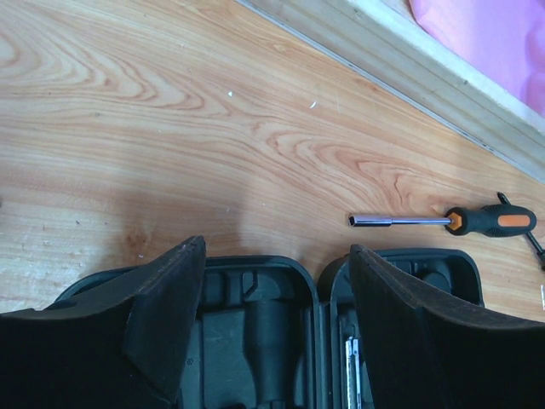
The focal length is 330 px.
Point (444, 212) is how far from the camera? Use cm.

~29.7 centimeters

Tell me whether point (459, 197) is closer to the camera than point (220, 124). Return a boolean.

false

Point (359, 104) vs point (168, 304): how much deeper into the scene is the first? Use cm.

~16.7 centimeters

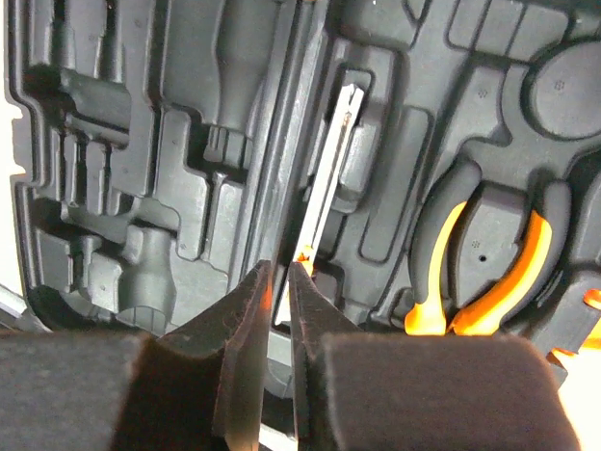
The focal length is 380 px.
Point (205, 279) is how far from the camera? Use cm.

~21.9 centimeters

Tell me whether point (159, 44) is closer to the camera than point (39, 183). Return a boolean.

true

